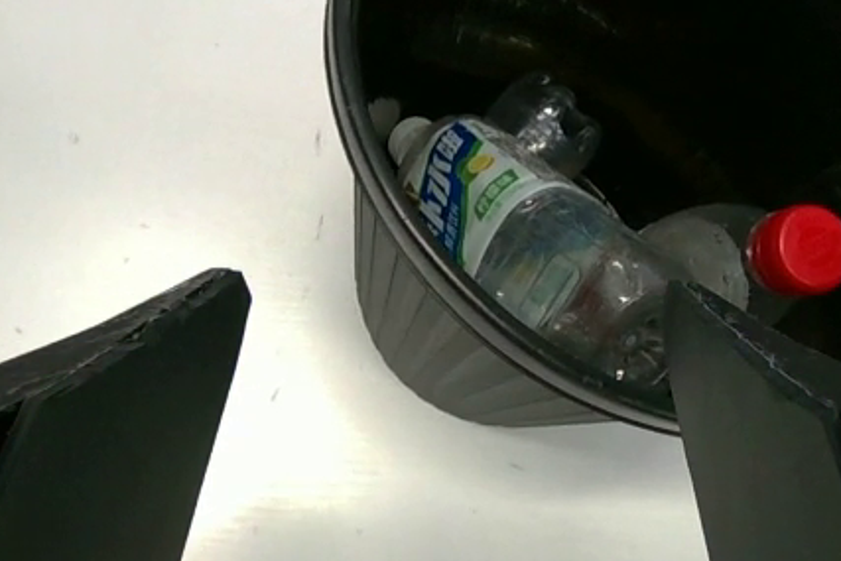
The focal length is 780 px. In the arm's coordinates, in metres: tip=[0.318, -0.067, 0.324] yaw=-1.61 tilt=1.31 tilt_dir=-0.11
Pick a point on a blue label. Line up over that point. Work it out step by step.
Blue label: at (444, 189)
Spot straight below the gripper: (337, 461)
Gap right in the picture ≈ 0.028 m
Gap up in the picture ≈ 0.100 m
Picture right, in the arm's axes = (cos(yaw), sin(yaw)) = (cos(-1.61), sin(-1.61)) = (-0.039, -0.999)
Picture up, in the arm's axes = (-sin(yaw), cos(yaw)) = (0.999, -0.039)
Move = gap right · picture right + gap up · picture up = 0.028 · (-0.039, -0.999) + 0.100 · (0.999, -0.039) = (0.099, -0.032) m
Target = tip + move = (0.318, -0.067) + (0.099, -0.032) = (0.417, -0.099) m
Length of the move = √(0.099² + (-0.032)²) = 0.104 m
Already lined up (within 0.02 m)? 0.104 ≥ 0.02, so no
